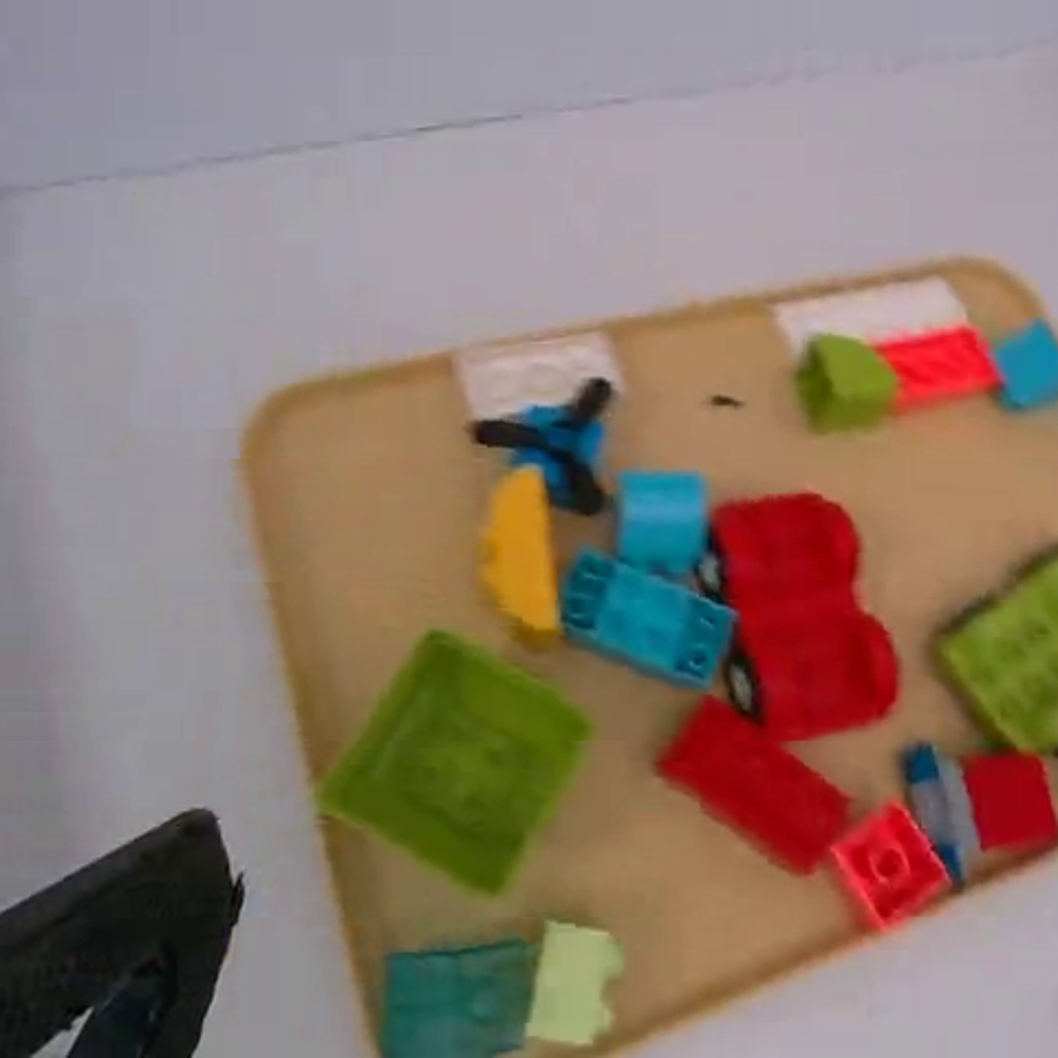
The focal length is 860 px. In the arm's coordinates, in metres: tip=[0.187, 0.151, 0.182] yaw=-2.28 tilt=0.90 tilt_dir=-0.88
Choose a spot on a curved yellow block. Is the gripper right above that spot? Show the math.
Curved yellow block: at (519, 552)
Where the gripper would land: (517, 901)
Gap right in the picture ≈ -0.008 m
Gap up in the picture ≈ 0.115 m
Picture right, in the arm's axes = (cos(yaw), sin(yaw)) = (cos(-2.28), sin(-2.28)) = (-0.651, -0.759)
Picture up, in the arm's axes = (-sin(yaw), cos(yaw)) = (0.759, -0.651)
Move = gap right × picture right + gap up × picture up = -0.008 × (-0.651, -0.759) + 0.115 × (0.759, -0.651) = (0.092, -0.069) m
New position = tip + move = (0.187, 0.151) + (0.092, -0.069) = (0.279, 0.082) m
Length of the move = √(0.092² + (-0.069)²) = 0.115 m
Lined up (within 0.02 m)? 0.115 ≥ 0.02, so no
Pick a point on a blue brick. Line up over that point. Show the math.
Blue brick: at (455, 1001)
Where the gripper would land: (517, 901)
Gap right in the picture ≈ -0.019 m
Gap up in the picture ≈ -0.029 m
Picture right, in the arm's axes = (cos(yaw), sin(yaw)) = (cos(-2.28), sin(-2.28)) = (-0.651, -0.759)
Picture up, in the arm's axes = (-sin(yaw), cos(yaw)) = (0.759, -0.651)
Move = gap right × picture right + gap up × picture up = -0.019 × (-0.651, -0.759) + (-0.029) × (0.759, -0.651) = (-0.010, 0.033) m
New position = tip + move = (0.187, 0.151) + (-0.010, 0.033) = (0.177, 0.184) m
Length of the move = √((-0.010)² + 0.033²) = 0.034 m
Lined up to begin with (within 0.02 m)? 0.034 ≥ 0.02, so no
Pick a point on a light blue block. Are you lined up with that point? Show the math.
Light blue block: at (1037, 373)
Where the gripper would land: (517, 901)
Gap right in the picture ≈ 0.226 m
Gap up in the picture ≈ 0.225 m
Picture right, in the arm's axes = (cos(yaw), sin(yaw)) = (cos(-2.28), sin(-2.28)) = (-0.651, -0.759)
Picture up, in the arm's axes = (-sin(yaw), cos(yaw)) = (0.759, -0.651)
Move = gap right × picture right + gap up × picture up = 0.226 × (-0.651, -0.759) + 0.225 × (0.759, -0.651) = (0.024, -0.318) m
New position = tip + move = (0.187, 0.151) + (0.024, -0.318) = (0.211, -0.167) m
Length of the move = √(0.024² + (-0.318)²) = 0.319 m
Lined up (within 0.02 m)? 0.319 ≥ 0.02, so no
